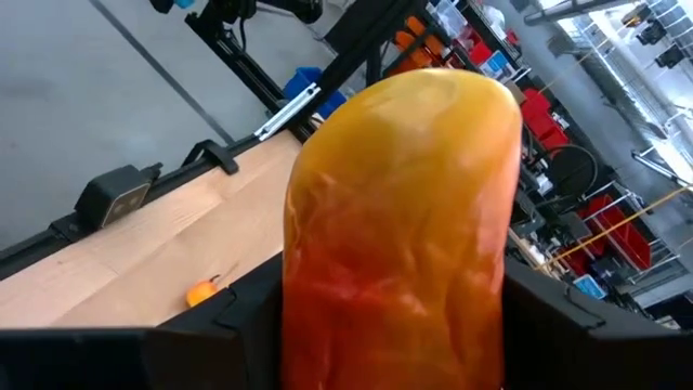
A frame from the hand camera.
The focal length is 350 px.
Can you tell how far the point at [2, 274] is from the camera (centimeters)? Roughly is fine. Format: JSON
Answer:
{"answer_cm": 25}
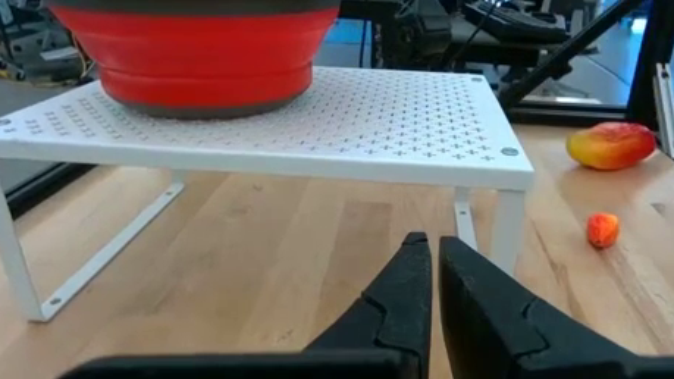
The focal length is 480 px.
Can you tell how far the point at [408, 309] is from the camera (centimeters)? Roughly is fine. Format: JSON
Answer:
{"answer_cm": 7}
